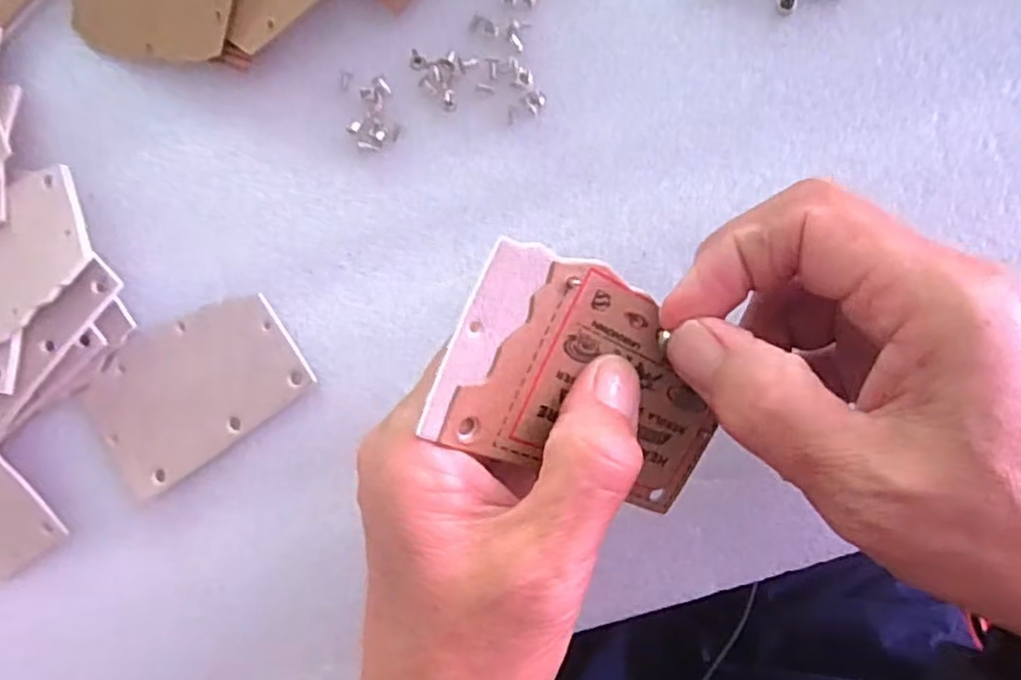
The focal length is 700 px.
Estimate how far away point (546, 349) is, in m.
0.184
